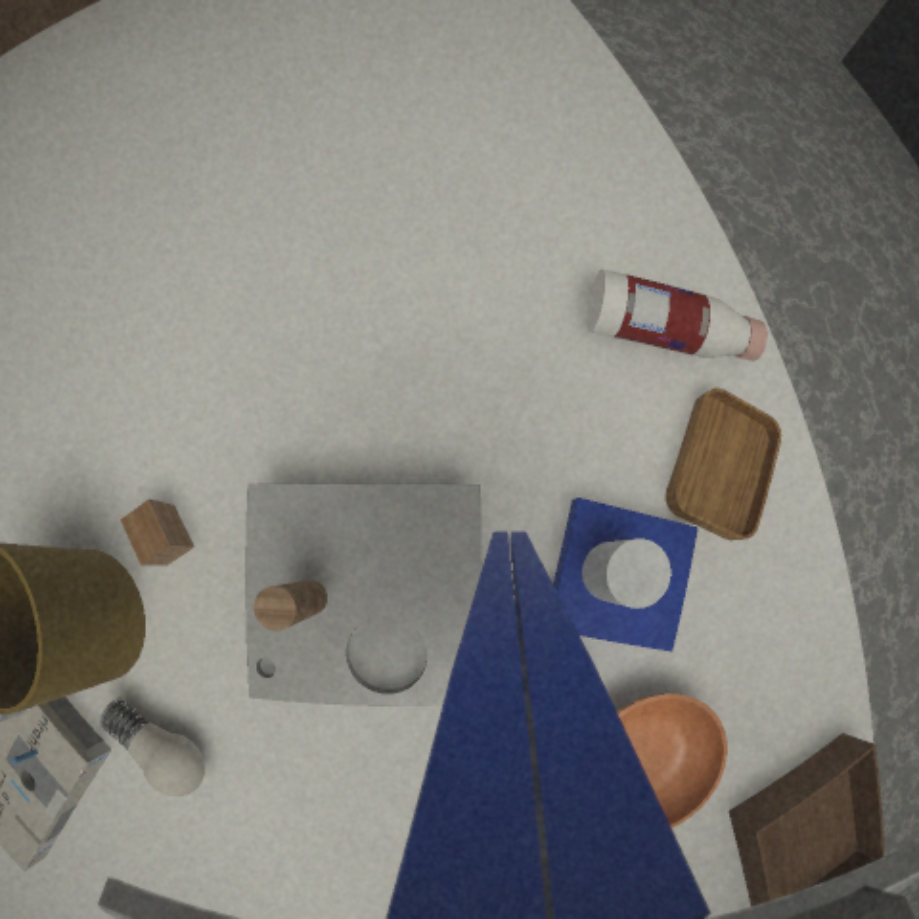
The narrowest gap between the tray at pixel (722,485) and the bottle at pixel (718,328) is 2.1 cm.
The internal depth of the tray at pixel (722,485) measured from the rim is 1.3 cm.
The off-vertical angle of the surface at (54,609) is 0°.
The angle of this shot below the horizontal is 79°.
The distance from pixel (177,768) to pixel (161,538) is 13.7 cm.
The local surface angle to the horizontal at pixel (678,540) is 0°.
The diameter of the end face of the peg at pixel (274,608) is 1.8 cm.
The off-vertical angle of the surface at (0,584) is 0°.
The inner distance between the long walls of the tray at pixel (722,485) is 6.2 cm.
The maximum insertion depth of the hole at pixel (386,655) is 1.0 cm.
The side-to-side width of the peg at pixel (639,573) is 3.5 cm.
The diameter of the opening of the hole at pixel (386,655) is 4.1 cm.
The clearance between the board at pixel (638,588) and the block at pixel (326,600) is 4.0 cm.
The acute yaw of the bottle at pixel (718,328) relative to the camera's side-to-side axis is 8°.
